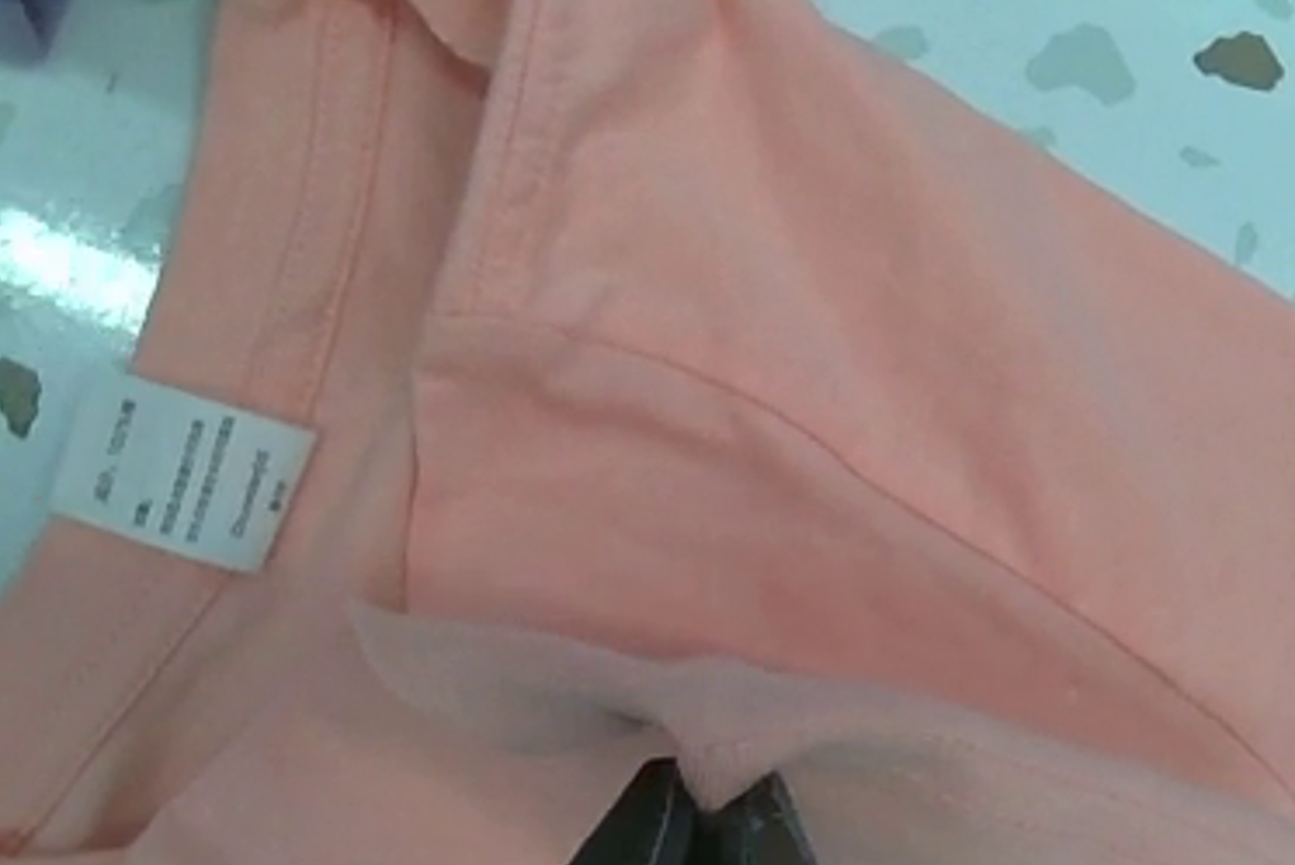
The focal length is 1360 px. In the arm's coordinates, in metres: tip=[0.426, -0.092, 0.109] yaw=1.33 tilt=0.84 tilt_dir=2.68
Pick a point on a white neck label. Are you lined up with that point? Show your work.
White neck label: at (182, 470)
Going straight down, the gripper lands at: (604, 694)
Offset right in the image ≈ -0.068 m
Offset up in the image ≈ 0.039 m
Image right, in the arm's axes = (cos(yaw), sin(yaw)) = (cos(1.33), sin(1.33)) = (0.238, 0.971)
Image up, in the arm's axes = (-sin(yaw), cos(yaw)) = (-0.971, 0.238)
Move = offset right * image right + offset up * image up = -0.068 * (0.238, 0.971) + 0.039 * (-0.971, 0.238) = (-0.054, -0.057) m
Goal = tip + move = (0.426, -0.092) + (-0.054, -0.057) = (0.372, -0.149) m
Distance to move = sqrt((-0.054)^2 + (-0.057)^2) = 0.079 m
Lined up (within 0.02 m)? 0.079 >= 0.02, so no
